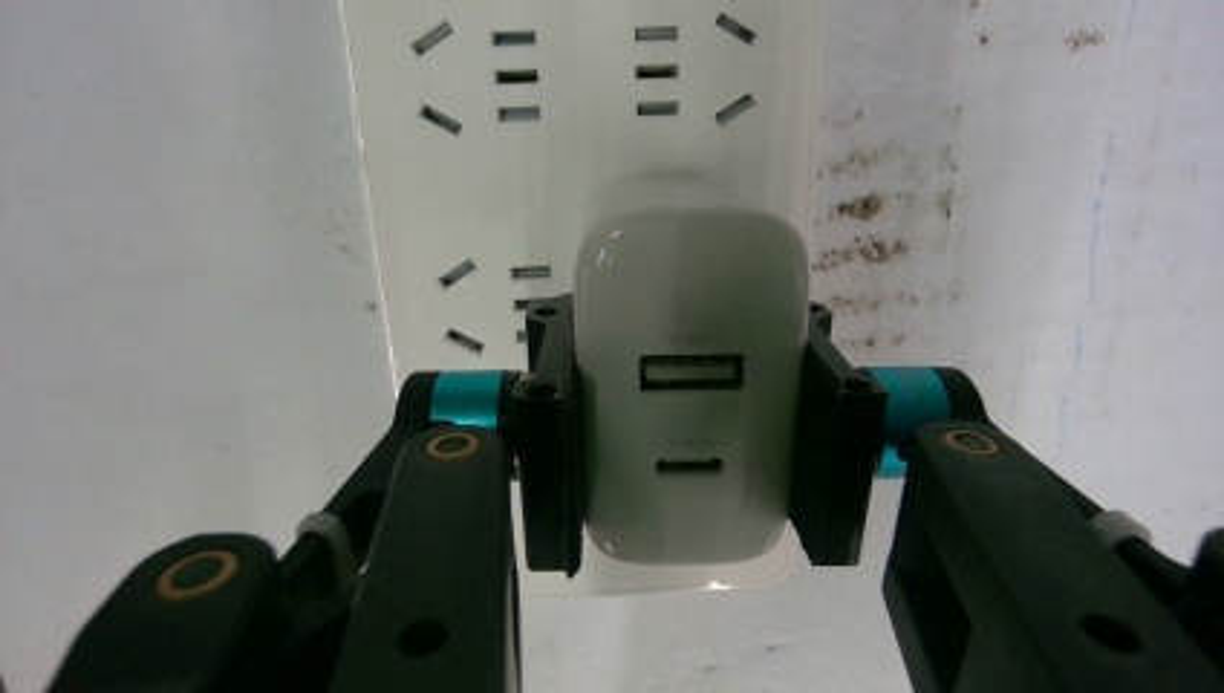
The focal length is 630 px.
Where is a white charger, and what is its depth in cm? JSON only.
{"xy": [691, 281], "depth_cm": 8.7}
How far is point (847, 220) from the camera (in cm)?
15.1
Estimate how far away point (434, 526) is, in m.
0.061
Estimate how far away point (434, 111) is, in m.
0.114
